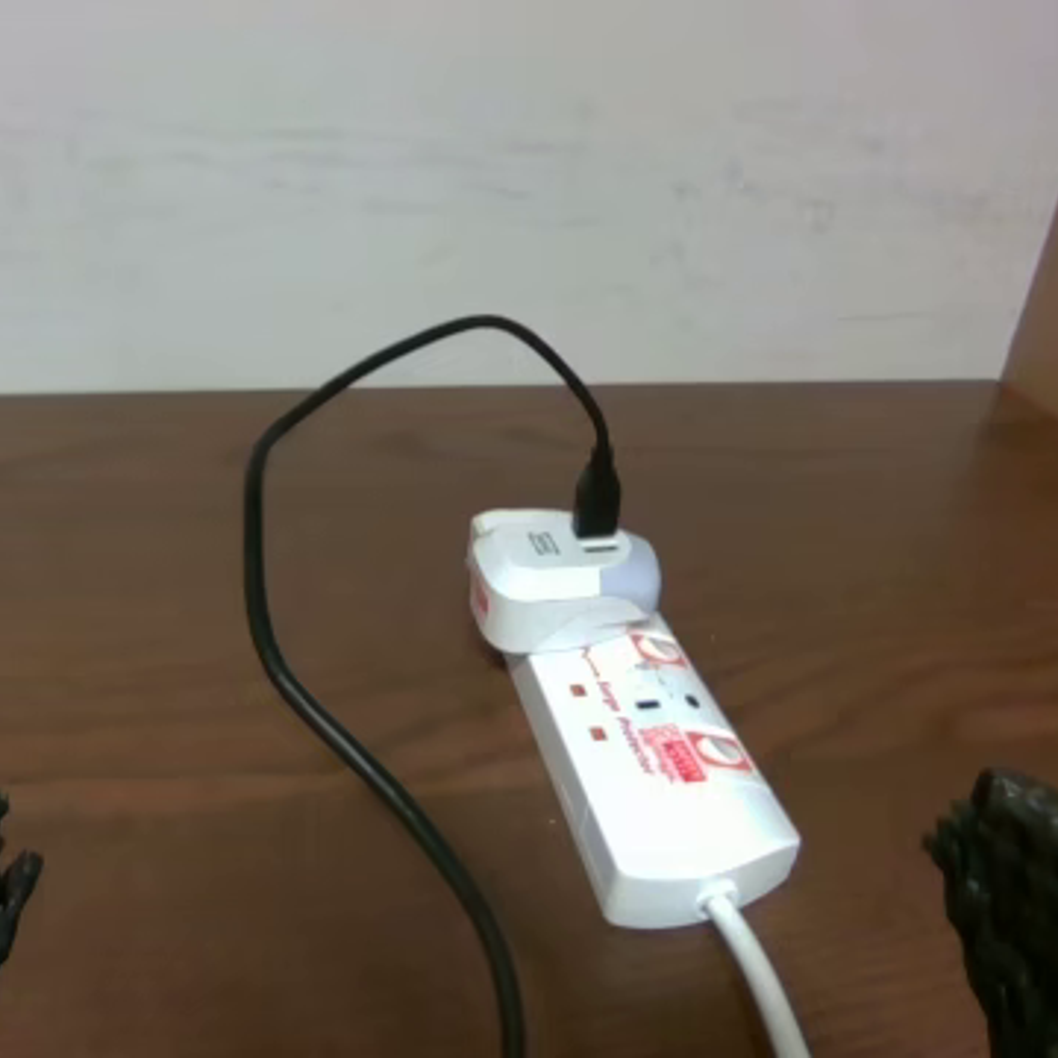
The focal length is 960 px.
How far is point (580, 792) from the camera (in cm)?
30.1
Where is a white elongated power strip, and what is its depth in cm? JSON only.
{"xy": [680, 824], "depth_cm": 28.6}
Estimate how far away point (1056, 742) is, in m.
0.367
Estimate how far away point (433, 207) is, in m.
0.574
